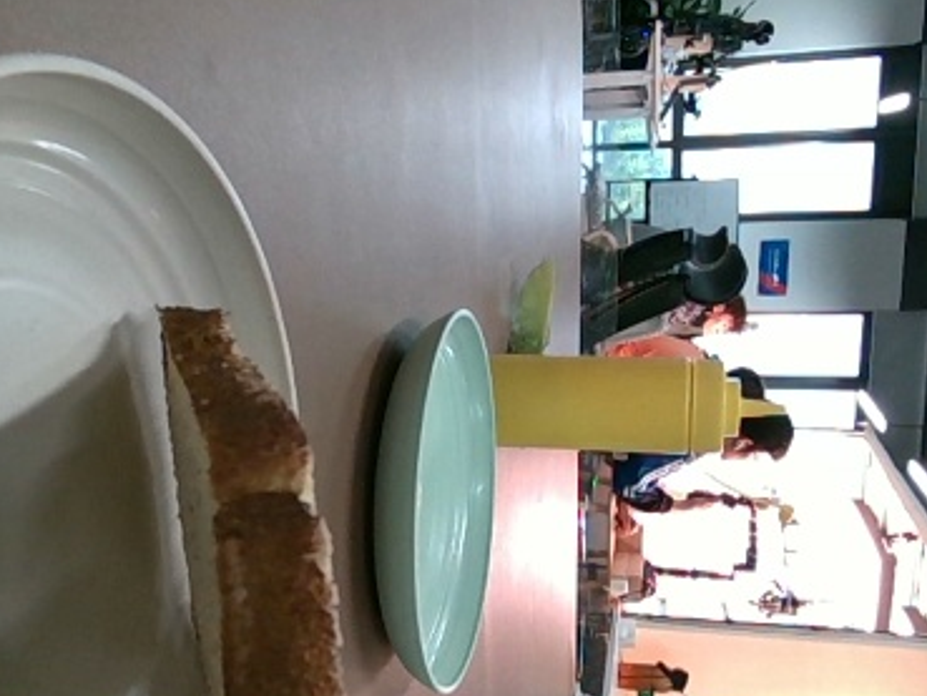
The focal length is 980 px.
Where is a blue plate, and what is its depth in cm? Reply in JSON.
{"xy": [443, 616], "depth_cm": 56.0}
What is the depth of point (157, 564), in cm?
24.6
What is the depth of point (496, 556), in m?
0.790
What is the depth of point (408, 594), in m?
0.426
